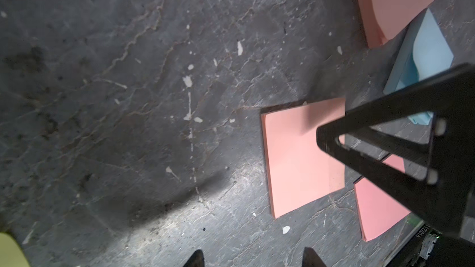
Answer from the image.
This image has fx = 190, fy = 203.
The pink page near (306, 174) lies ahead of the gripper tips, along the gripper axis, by 68 millimetres.
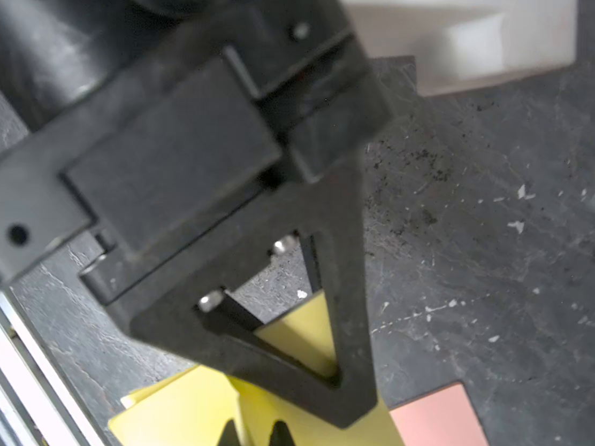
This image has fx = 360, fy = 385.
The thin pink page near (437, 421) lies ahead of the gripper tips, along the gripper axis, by 118 millimetres.
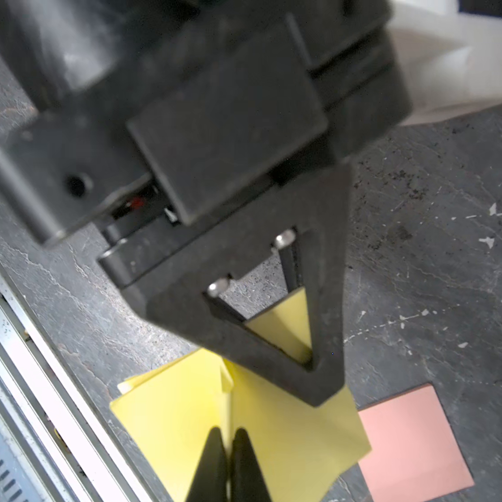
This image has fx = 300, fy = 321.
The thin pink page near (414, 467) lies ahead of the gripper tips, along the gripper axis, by 90 millimetres.
